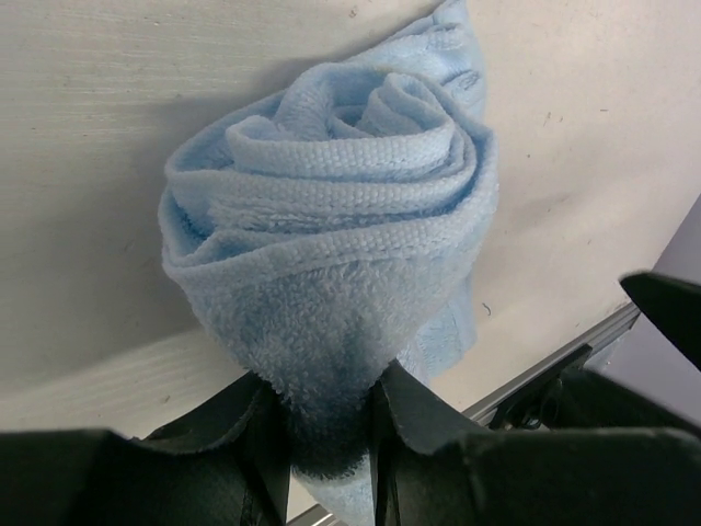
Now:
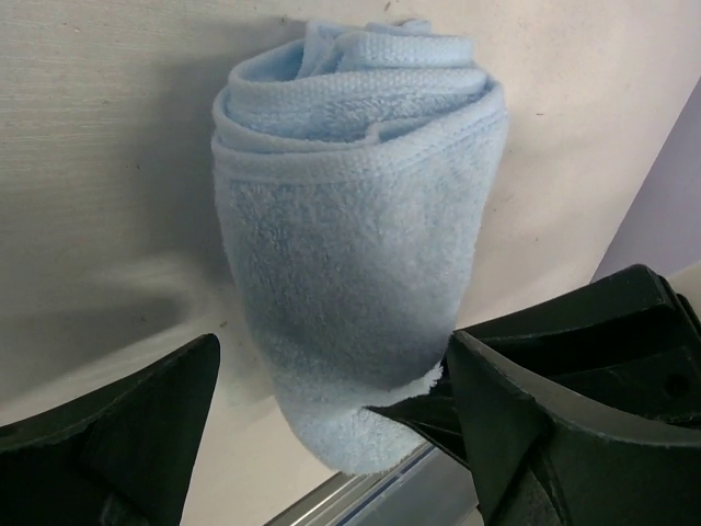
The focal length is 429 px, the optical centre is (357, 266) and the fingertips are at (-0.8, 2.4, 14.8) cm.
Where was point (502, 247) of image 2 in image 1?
[551, 249]
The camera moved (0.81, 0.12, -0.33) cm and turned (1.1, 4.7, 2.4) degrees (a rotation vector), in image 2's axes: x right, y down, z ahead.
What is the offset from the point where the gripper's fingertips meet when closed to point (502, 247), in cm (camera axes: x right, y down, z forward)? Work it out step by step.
In image 1: (551, 249)
Lens distortion: small, but there's too little parallax to triangulate reliably
Depth by eye ≈ 33.3 cm
Right of the camera = (x - centre x) × depth / focal length = (502 - 357) × 33.3 / 429 = 11.3 cm
Down from the camera = (y - centre y) × depth / focal length = (247 - 266) × 33.3 / 429 = -1.5 cm
Offset = (right, down, depth) - fingertips = (11.3, -1.5, 33.3) - (-0.8, 2.4, 14.8) = (12.1, -3.9, 18.5) cm
Would the fingertips close on that exact spot? no
